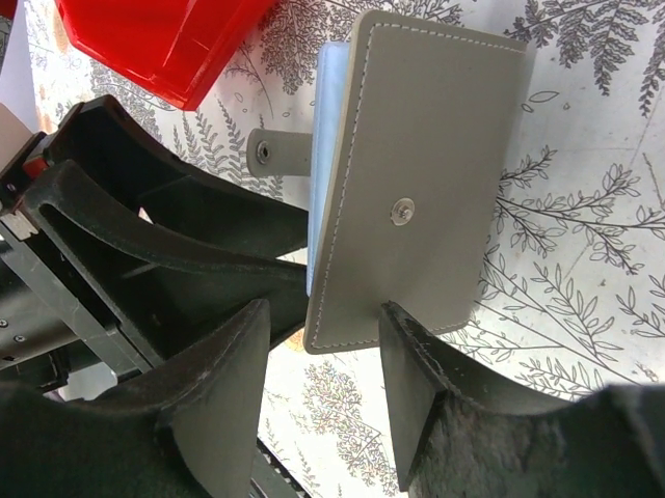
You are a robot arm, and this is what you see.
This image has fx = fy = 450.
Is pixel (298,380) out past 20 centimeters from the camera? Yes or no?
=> Yes
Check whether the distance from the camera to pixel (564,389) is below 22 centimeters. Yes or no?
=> Yes
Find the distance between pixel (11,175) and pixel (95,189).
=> About 3.2 centimeters
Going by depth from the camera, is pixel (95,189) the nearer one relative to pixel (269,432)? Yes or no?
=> Yes
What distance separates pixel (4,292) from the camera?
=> About 16.1 centimeters
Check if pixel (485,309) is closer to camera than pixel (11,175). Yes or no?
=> No
